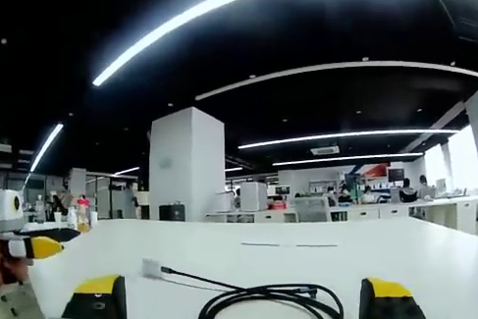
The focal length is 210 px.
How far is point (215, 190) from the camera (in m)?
3.775
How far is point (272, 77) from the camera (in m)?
2.626
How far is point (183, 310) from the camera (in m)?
0.222
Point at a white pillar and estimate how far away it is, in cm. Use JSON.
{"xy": [185, 137], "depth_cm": 333.8}
